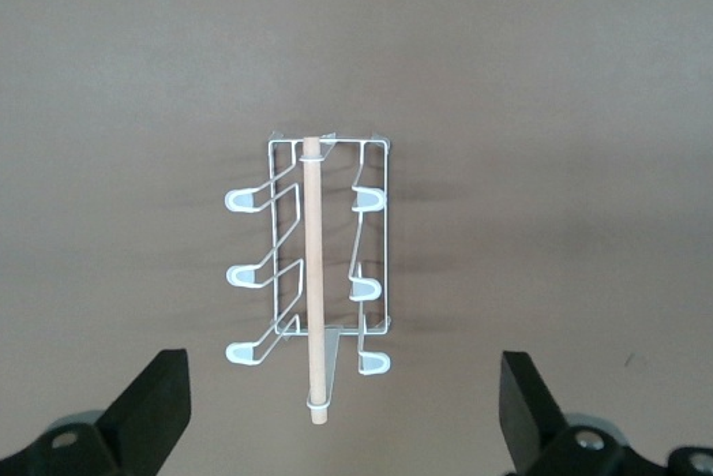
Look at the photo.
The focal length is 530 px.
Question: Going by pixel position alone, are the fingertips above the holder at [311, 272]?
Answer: no

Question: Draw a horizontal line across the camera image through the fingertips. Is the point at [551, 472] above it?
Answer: no

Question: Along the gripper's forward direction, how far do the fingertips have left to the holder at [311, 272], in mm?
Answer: 269 millimetres

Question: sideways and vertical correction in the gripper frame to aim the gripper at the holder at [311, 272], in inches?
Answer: 1.8 inches left, 1.4 inches down

